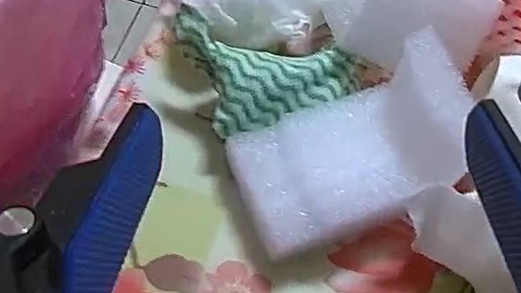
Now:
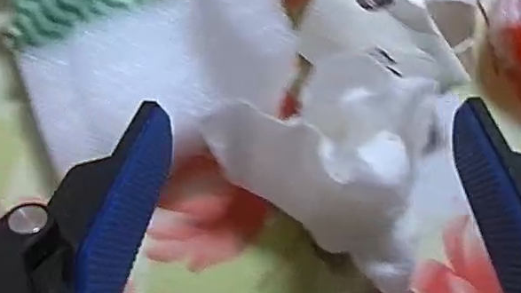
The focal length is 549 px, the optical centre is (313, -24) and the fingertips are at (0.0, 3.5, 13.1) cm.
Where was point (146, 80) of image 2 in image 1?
[351, 165]
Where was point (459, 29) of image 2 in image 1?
out of view
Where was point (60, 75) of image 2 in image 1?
[272, 158]
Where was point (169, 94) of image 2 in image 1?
[370, 175]
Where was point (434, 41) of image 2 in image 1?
out of view
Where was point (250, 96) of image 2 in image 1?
[446, 180]
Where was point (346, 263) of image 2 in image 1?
out of view
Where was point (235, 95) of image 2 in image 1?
[434, 179]
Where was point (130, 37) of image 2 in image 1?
[334, 127]
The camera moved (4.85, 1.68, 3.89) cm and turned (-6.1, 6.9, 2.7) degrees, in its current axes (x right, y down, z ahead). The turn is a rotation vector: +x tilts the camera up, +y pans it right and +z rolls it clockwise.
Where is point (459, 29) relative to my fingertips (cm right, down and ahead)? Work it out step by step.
Same point in image 1: out of view, so can't triangulate
Estimated depth ≈ 23.2 cm
Right of the camera ≈ 6.4 cm
Down from the camera ≈ 2.3 cm
From the fingertips = (right, down, depth) − fingertips = (6.4, 2.3, 23.2) − (0.0, 3.5, 13.1) = (6.4, -1.2, 10.1) cm
If I closed now, would that point be between the fingertips? no
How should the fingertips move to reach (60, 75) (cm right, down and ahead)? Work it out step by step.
Same point in image 1: (272, 158)
Lens distortion: too large to triangulate
Estimated depth ≈ 17.2 cm
Right of the camera ≈ -8.7 cm
Down from the camera ≈ 3.4 cm
From the fingertips = (right, down, depth) − fingertips = (-8.7, 3.4, 17.2) − (0.0, 3.5, 13.1) = (-8.7, -0.1, 4.1) cm
If I closed now, would that point be between the fingertips? no
